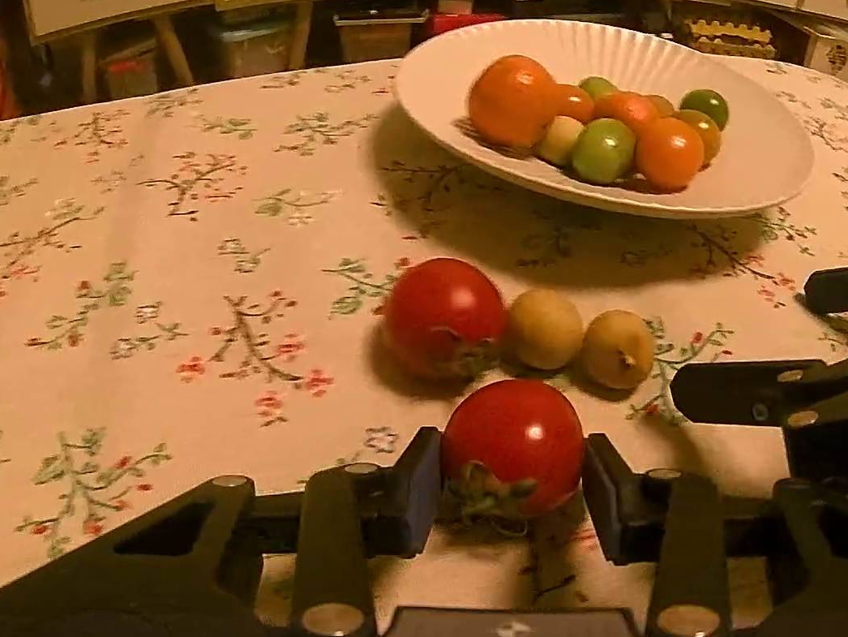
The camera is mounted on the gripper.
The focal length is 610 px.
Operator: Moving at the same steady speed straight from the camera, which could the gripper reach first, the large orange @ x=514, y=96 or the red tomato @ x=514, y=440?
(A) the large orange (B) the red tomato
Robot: B
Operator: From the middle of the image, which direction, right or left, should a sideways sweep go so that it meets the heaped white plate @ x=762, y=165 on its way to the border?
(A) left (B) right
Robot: B
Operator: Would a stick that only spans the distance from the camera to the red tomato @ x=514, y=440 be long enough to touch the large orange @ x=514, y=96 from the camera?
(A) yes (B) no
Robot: B
